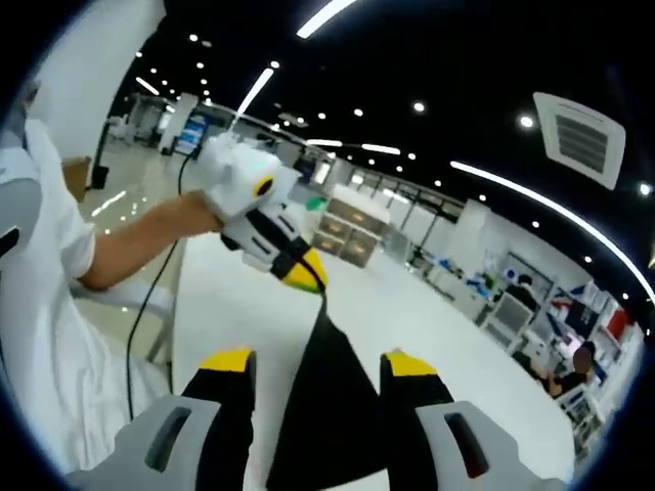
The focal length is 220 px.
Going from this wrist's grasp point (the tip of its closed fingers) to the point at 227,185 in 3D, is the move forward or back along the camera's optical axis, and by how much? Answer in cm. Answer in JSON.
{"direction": "forward", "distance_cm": 5.3}

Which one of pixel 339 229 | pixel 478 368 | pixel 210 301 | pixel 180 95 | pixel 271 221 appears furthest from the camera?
pixel 180 95

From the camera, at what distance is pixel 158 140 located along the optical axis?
189.86 inches

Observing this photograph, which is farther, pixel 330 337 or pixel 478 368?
pixel 478 368

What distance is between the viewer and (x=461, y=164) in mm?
3093

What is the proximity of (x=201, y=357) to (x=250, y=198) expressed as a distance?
196 mm

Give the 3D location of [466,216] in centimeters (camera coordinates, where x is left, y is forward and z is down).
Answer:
(-357.5, 449.4, -92.3)

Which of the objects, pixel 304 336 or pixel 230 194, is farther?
pixel 304 336

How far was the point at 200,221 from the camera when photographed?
0.217m

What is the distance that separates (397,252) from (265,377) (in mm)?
2646

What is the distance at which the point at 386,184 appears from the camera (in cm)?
617.4

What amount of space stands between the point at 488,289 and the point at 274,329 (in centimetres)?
313.6

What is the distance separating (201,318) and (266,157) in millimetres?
236

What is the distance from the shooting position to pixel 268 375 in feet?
0.780

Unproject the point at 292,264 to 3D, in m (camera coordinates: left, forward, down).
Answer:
(0.032, 0.230, 0.012)

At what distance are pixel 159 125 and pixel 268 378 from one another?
7.985 m

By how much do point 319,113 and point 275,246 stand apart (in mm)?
5666

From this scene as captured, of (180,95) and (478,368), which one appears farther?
(180,95)

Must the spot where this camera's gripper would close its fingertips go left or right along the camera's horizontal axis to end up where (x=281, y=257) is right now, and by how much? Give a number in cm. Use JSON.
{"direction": "left", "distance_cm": 5.5}

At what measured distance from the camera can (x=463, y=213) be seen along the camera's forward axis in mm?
4566

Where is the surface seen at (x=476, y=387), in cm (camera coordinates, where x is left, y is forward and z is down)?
(-38.3, 35.9, 33.3)

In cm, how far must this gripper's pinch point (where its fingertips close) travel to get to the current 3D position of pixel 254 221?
16.6

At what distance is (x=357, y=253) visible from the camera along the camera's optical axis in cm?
79.1

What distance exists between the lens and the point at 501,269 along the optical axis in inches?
143.59

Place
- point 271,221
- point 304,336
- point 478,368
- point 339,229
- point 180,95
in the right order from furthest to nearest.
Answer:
1. point 180,95
2. point 339,229
3. point 478,368
4. point 304,336
5. point 271,221

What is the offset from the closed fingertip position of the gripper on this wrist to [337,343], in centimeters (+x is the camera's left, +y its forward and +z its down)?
(-1.5, 23.3, 10.4)

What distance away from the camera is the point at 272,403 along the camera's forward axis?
0.202 meters
